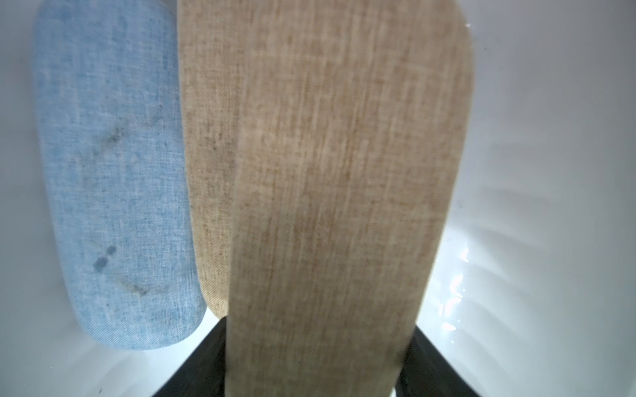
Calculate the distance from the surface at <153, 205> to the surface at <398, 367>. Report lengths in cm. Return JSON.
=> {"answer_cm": 11.2}
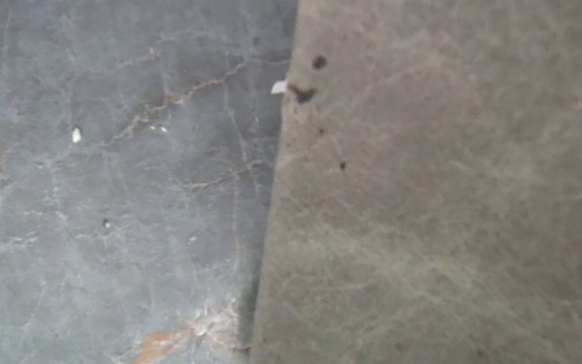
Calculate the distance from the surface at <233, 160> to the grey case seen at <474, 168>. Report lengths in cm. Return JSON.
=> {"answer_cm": 6.7}
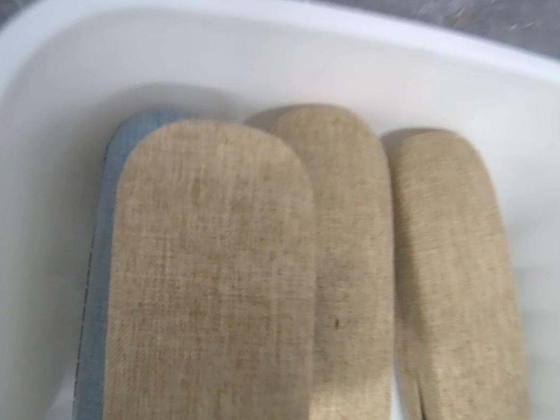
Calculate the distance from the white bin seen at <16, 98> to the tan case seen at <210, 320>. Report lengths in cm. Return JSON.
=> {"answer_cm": 7.2}
